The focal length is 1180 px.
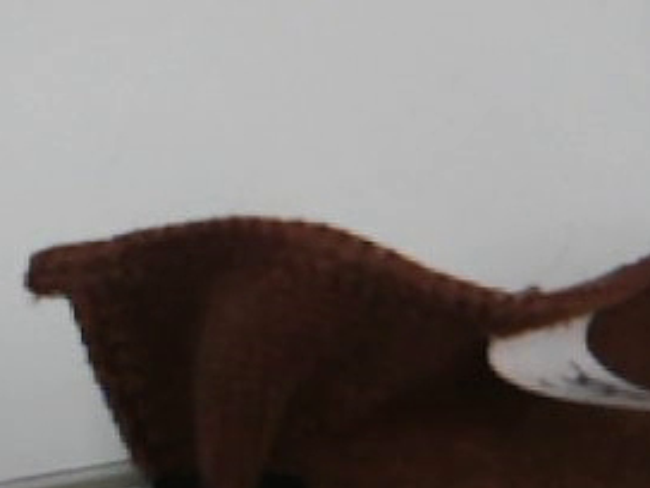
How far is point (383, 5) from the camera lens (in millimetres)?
255

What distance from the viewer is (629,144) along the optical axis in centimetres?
23.5

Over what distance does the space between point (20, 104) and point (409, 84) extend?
7.7 centimetres

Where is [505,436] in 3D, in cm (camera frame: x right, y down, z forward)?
(2.8, 3.0, 18.7)

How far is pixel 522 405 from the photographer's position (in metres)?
0.191

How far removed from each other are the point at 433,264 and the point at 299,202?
26 mm

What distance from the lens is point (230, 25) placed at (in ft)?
0.803

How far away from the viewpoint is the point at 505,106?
0.238 m

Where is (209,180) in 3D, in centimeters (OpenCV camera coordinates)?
(-2.1, -1.2, 21.5)

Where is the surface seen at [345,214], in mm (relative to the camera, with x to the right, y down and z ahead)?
(4, -5, 213)

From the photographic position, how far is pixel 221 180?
0.215 meters

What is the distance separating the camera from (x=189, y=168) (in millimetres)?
216

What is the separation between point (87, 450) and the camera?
0.175 meters

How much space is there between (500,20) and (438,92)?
29 mm

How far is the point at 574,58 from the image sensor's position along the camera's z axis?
251 millimetres

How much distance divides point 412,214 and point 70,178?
6.2 cm
